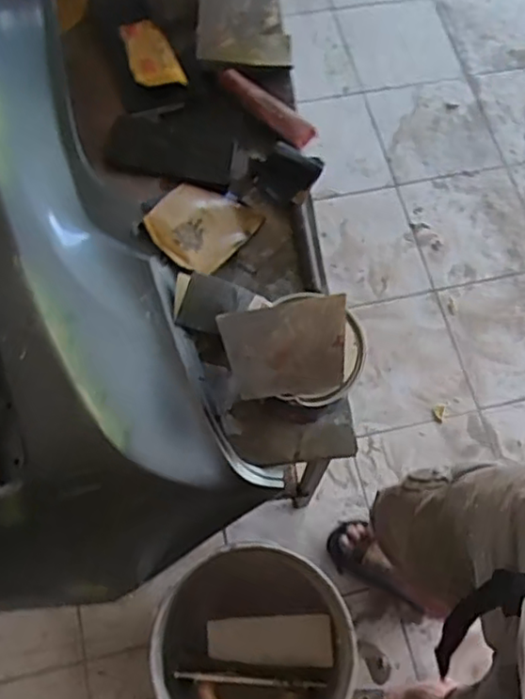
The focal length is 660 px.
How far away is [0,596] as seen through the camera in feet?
2.551

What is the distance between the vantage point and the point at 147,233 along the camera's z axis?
2.572ft

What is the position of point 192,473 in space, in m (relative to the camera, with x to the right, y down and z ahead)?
(-0.077, 0.136, 0.717)

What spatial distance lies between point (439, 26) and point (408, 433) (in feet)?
3.694

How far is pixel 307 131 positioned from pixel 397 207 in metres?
0.713

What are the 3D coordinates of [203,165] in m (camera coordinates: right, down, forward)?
(-0.080, -0.251, 0.899)

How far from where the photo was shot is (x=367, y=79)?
1.726 metres

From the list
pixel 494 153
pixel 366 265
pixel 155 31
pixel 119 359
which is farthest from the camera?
pixel 494 153

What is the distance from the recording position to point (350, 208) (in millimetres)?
1560

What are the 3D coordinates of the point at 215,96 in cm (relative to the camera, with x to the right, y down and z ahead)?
(-6.5, -35.1, 91.8)

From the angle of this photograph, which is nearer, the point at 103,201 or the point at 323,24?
the point at 103,201

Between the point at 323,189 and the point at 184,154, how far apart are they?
0.756 m

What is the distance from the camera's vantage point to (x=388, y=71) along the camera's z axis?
1737mm

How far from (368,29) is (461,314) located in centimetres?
85.0

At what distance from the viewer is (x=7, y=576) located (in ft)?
2.487

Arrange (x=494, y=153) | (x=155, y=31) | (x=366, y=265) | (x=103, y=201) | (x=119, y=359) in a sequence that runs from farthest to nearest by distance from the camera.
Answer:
1. (x=494, y=153)
2. (x=366, y=265)
3. (x=155, y=31)
4. (x=103, y=201)
5. (x=119, y=359)

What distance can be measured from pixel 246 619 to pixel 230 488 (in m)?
0.386

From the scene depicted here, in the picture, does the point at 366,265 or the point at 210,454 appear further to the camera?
the point at 366,265

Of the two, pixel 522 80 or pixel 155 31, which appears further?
pixel 522 80

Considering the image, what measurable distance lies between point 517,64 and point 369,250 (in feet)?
2.353

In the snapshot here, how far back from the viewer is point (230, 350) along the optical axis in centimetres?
73.3

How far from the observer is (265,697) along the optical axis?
96.6 cm

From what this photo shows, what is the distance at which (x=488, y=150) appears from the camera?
1.659m
